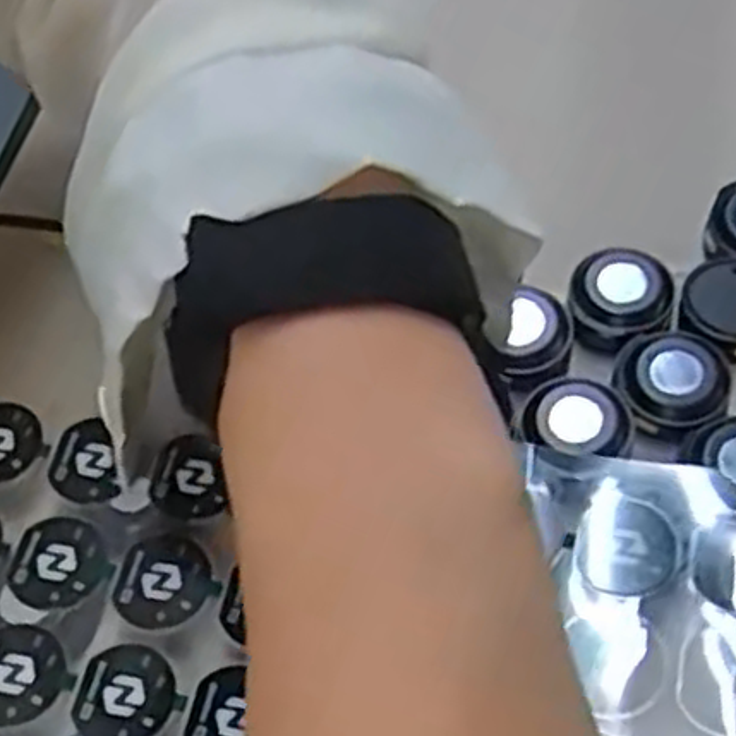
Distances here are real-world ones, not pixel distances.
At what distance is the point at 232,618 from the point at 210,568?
0.01 meters

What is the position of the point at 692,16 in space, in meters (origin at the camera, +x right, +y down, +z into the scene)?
(0.181, -0.195, 0.634)

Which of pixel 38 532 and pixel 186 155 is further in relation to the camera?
pixel 38 532

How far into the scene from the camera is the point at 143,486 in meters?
0.28

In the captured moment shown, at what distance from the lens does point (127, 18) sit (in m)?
0.24

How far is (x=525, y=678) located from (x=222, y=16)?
141 mm

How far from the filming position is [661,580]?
25.9 centimetres

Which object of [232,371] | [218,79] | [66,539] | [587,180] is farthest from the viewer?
[587,180]

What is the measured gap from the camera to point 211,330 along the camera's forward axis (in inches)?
7.99

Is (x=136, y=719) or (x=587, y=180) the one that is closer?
(x=136, y=719)

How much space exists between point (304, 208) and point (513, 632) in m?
0.08

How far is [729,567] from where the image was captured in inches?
10.21

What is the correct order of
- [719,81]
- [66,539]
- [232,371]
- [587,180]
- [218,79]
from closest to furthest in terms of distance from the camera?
[232,371] < [218,79] < [66,539] < [719,81] < [587,180]

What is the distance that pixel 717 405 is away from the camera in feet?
0.95

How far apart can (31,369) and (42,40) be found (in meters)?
0.13

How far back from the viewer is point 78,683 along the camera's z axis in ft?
0.85

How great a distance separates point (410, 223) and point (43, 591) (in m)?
0.13

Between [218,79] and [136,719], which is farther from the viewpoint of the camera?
[136,719]

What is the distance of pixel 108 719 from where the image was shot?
0.829 feet

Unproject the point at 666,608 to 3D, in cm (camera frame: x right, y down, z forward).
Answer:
(7.0, 5.6, 25.6)

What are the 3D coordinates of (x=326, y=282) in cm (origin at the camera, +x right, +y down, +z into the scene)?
(-0.7, -1.5, 20.0)

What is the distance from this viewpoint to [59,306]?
1.153ft

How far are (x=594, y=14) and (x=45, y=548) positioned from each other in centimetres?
49.5
